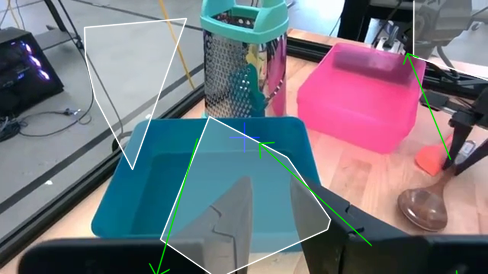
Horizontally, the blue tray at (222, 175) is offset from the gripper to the left.
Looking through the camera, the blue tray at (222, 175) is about thirty-eight centimetres away.
